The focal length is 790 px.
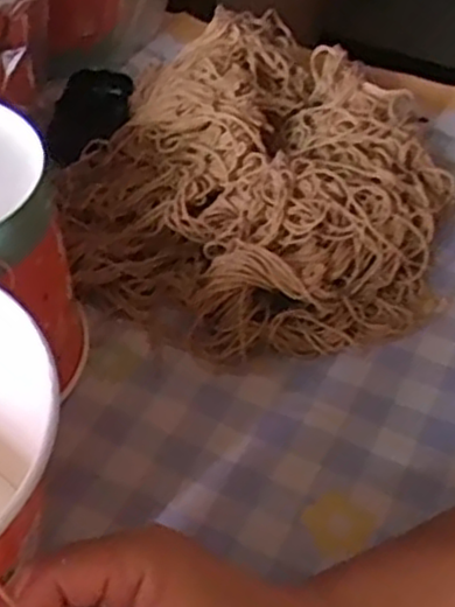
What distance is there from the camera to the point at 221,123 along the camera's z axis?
0.536 metres

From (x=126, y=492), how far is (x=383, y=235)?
228 mm

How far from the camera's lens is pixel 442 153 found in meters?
0.671

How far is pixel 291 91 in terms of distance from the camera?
0.618 m

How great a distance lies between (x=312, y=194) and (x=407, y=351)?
0.372ft

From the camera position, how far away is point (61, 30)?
2.242ft

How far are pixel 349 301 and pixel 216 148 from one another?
13.2 centimetres

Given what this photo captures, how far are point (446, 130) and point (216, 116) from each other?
0.238 metres

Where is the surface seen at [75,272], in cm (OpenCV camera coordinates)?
(-9.5, -1.9, 48.6)

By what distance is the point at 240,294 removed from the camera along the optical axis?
1.538ft

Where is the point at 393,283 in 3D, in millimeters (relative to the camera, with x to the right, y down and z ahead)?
(105, -12, 528)

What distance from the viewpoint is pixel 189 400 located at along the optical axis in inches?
18.22

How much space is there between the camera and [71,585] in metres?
0.272

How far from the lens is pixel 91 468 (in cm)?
42.2

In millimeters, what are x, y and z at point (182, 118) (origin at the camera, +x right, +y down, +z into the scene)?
(-32, -124, 541)

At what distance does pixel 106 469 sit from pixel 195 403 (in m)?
0.069

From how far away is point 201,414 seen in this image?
17.99 inches
